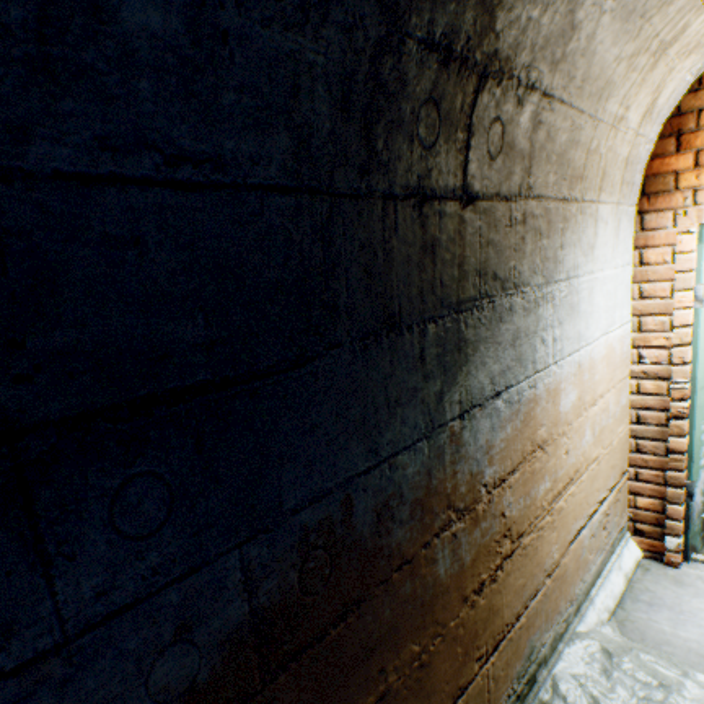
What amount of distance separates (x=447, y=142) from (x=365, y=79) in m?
0.38

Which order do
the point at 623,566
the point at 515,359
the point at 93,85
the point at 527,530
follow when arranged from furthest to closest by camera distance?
the point at 623,566 > the point at 527,530 > the point at 515,359 > the point at 93,85

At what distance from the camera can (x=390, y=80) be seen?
125cm

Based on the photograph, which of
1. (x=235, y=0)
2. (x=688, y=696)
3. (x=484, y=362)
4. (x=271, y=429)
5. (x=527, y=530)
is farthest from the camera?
(x=688, y=696)

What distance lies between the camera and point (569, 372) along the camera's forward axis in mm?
2472

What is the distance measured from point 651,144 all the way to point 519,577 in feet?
8.05

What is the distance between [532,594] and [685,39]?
2.48 m

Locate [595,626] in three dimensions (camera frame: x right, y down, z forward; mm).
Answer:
(1325, 1506, 2761)

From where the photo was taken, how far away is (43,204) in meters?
0.73

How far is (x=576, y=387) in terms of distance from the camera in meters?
2.55

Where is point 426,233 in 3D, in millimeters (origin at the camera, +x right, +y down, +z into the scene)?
(201, -316, 1484)

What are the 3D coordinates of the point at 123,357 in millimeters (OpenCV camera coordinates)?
(-367, 13, 822)

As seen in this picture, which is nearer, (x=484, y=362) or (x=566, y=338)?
(x=484, y=362)

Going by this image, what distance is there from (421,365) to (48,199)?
1.01m

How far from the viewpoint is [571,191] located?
7.59ft

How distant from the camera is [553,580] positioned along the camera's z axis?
7.93 feet

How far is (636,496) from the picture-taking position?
11.3ft

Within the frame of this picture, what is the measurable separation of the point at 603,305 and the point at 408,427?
188 cm

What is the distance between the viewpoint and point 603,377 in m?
2.91

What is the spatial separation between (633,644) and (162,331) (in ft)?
9.88

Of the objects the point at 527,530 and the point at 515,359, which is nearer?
the point at 515,359

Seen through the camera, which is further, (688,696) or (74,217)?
(688,696)

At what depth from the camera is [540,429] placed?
7.27ft
